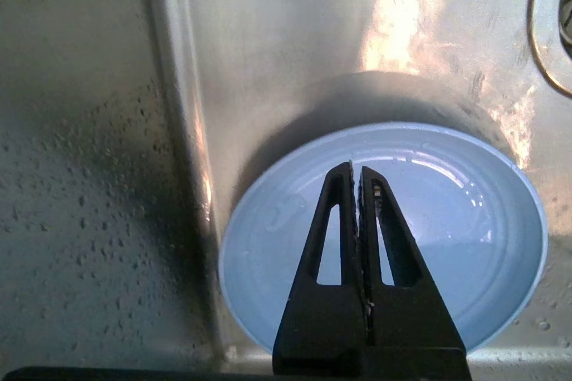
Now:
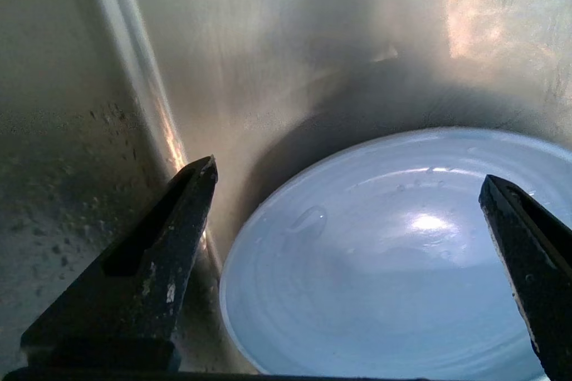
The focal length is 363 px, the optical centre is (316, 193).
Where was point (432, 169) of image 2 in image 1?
[396, 158]
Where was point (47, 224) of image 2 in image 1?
[112, 158]
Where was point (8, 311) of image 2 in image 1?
[87, 210]
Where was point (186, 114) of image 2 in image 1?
[210, 100]
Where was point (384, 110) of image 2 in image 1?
[361, 111]
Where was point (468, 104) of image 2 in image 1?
[423, 111]
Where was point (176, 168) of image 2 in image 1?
[195, 143]
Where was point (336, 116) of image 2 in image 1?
[325, 112]
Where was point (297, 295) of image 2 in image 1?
[281, 265]
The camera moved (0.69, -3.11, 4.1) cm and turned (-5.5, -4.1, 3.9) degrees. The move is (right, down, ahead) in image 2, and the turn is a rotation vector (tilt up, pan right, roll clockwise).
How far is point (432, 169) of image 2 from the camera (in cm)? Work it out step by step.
Same point in image 1: (396, 158)
Lens distortion: small
Corrected for the turn = (396, 158) rotated by (5.5, 4.1, -3.9) degrees = (421, 115)
Shift in y = 115 - 169 = -54 px
Pixels from centre = 115 - 193 = -78 px
Depth = (focal length * move down - pixels from centre * move ahead) / shift = (363 * (-3.11) - (-78) * 4.1) / (-54) = (-1128.93 - (-319.8)) / (-54) = -809.13 / (-54) = 15.0 cm
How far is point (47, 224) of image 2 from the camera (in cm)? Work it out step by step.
Same point in image 1: (112, 158)
Lens distortion: small
Corrected for the turn = (112, 158) rotated by (5.5, 4.1, -3.9) degrees = (140, 137)
Shift in x = 140 - 47 = 93 px
Pixels from centre = 140 - 316 = -176 px
Depth = (focal length * move right - pixels from centre * move ahead) / shift = (363 * 0.69 - (-176) * 4.1) / 93 = (250.47 - (-721.6)) / 93 = 972.07 / 93 = 10.5 cm
